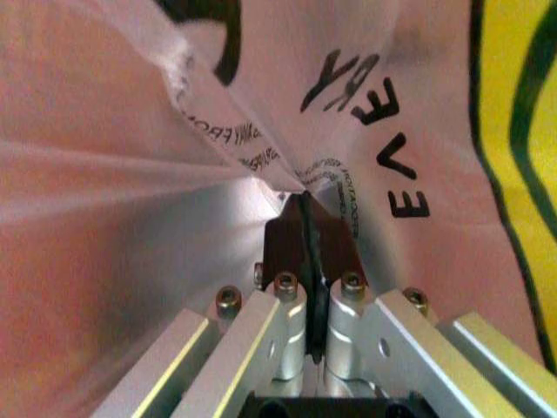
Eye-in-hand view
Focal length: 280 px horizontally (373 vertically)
Prompt: So how far away from us is the point at [303, 233] in this picture?
Response: 116 mm

Prompt: Depth estimate for the point at [277, 233], please.
Response: 117 mm

Prompt: Measure the point at [277, 233] to the point at [303, 233], straight line.
Response: 11 mm

